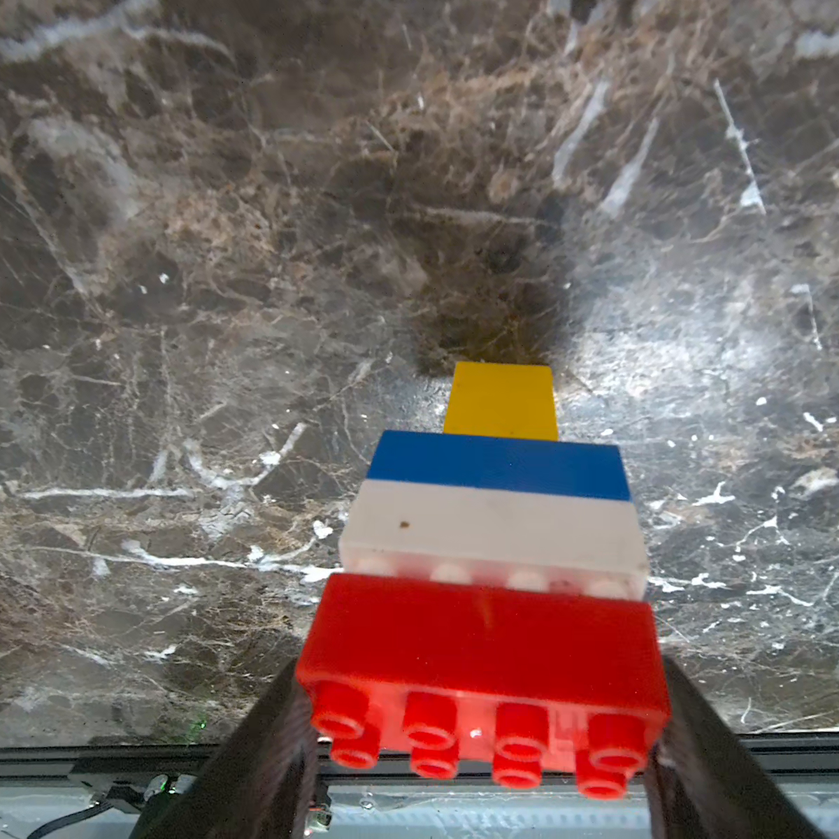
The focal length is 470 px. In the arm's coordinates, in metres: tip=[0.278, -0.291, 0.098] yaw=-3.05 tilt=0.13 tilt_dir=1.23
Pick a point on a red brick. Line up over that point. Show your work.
Red brick: pixel (481, 648)
Spot straight below the gripper: (478, 688)
Error right in the image: about 0.001 m
Error up in the image: about 0.018 m
Image right, in the arm's axes = (cos(yaw), sin(yaw)) = (cos(-3.05), sin(-3.05)) = (-0.996, -0.091)
Image up, in the arm's axes = (-sin(yaw), cos(yaw)) = (0.091, -0.996)
Move = error right * image right + error up * image up = 0.001 * (-0.996, -0.091) + 0.018 * (0.091, -0.996) = (0.001, -0.018) m
New position = tip + move = (0.278, -0.291) + (0.001, -0.018) = (0.279, -0.309) m
Length of the move = sqrt(0.001^2 + (-0.018)^2) = 0.018 m
Lined up before moving (within 0.02 m)? 0.018 < 0.02, so yes
